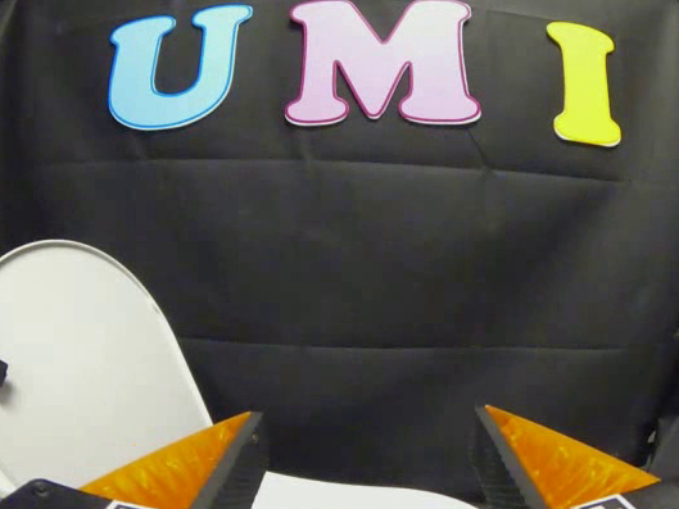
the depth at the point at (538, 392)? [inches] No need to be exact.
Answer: Depth: 30 inches.
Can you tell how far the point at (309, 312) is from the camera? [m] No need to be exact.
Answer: I'd say 0.77 metres.
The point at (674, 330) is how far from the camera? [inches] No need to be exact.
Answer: About 28 inches from the camera.
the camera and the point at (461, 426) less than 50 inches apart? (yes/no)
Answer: yes
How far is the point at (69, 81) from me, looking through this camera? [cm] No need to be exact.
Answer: The point at (69, 81) sits about 76 centimetres away.
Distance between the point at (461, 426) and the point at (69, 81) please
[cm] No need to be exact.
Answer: I get 124 centimetres.
